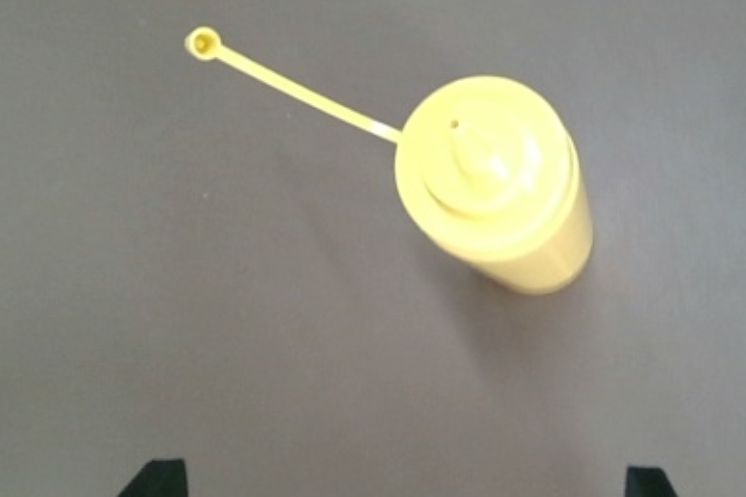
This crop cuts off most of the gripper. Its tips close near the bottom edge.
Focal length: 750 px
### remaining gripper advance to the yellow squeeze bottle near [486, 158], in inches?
Estimated 3.3in.

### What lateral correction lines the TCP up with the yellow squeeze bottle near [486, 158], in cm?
Roughly 1.9cm to the right.

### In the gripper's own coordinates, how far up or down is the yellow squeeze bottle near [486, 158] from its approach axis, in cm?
Go 6.7cm up.

